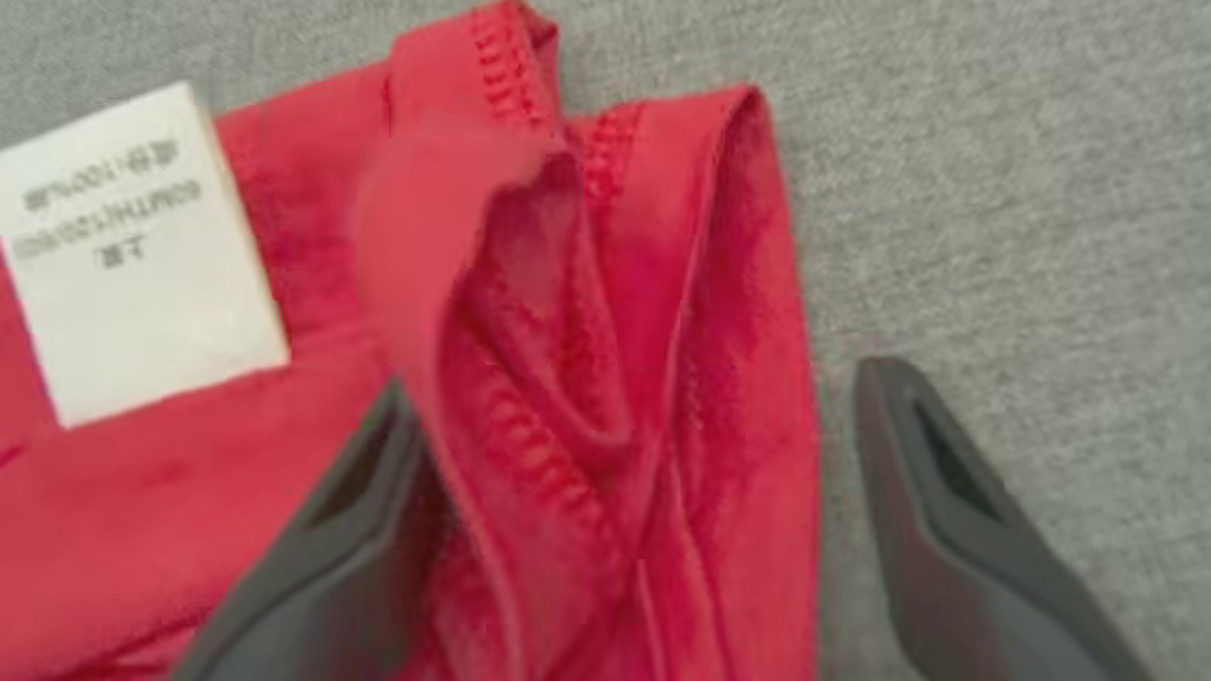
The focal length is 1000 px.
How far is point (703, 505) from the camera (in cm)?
9.8
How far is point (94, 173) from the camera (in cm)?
11.5
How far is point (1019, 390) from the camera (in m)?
0.098
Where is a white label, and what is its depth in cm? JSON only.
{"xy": [138, 250], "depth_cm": 11.5}
